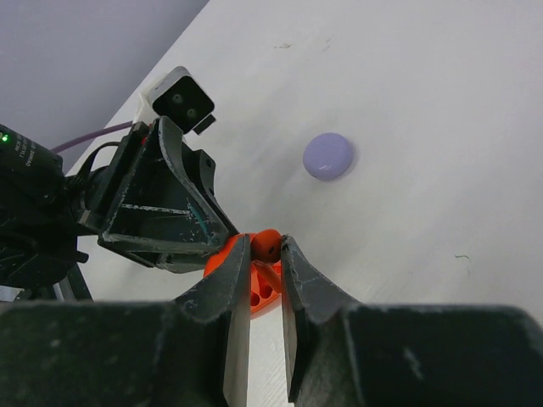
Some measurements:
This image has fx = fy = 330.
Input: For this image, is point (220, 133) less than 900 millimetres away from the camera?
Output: Yep.
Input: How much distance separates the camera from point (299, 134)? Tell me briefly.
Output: Somewhere near 376 millimetres.
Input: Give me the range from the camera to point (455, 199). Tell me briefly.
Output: Depth: 266 millimetres.
